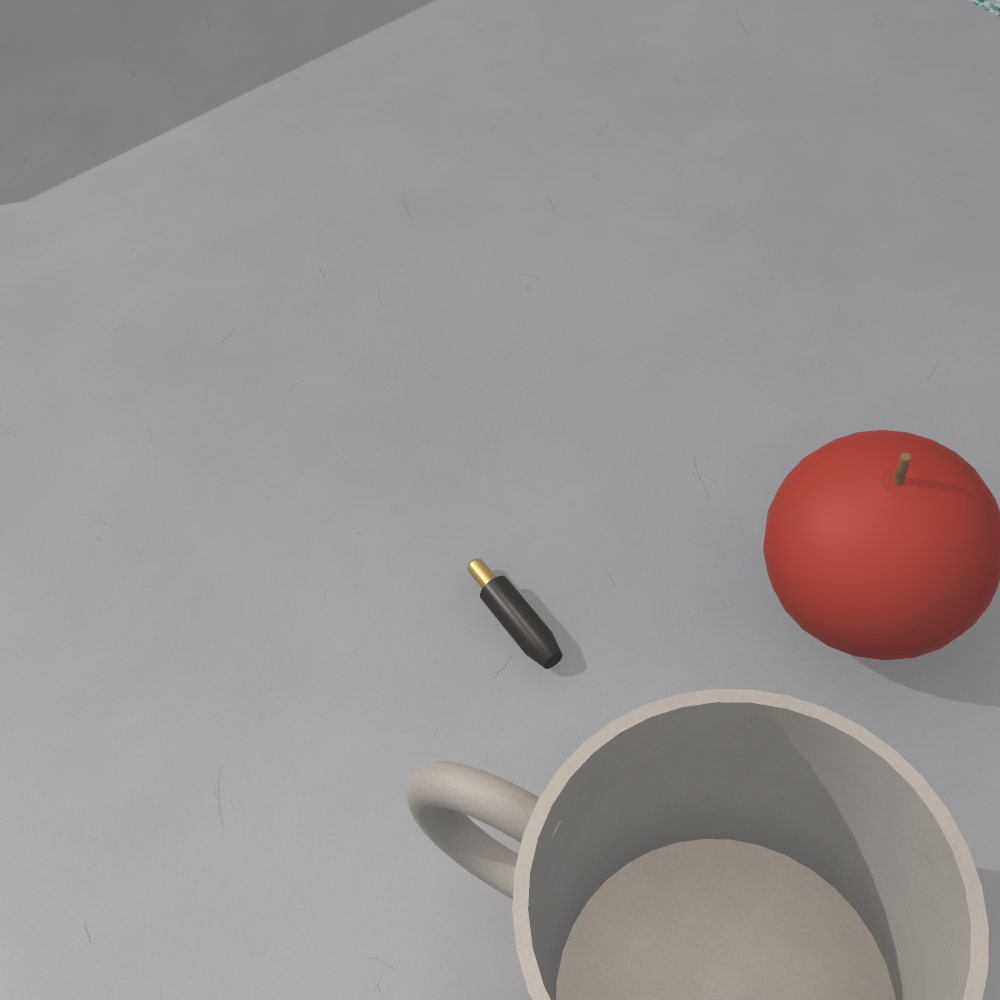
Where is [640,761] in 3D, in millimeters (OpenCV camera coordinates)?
(30, 56, 259)

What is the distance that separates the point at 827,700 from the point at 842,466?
2.65 inches

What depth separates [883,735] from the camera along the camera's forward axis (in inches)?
12.71

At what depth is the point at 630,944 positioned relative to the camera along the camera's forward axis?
294 millimetres

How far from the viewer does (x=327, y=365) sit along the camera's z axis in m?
0.424

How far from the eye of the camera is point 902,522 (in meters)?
0.296

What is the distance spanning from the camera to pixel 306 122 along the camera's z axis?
0.509 meters

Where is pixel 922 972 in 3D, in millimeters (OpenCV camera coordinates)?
(89, 100, 253)

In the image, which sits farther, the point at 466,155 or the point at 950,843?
the point at 466,155

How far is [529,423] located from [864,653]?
0.451 ft

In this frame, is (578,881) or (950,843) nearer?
(950,843)

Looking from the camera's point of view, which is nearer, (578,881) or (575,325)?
(578,881)

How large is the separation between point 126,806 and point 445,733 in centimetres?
9.1

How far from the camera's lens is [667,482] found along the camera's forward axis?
379 mm

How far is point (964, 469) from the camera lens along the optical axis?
30.8cm

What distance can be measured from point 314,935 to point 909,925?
14.5 centimetres

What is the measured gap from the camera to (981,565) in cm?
29.9
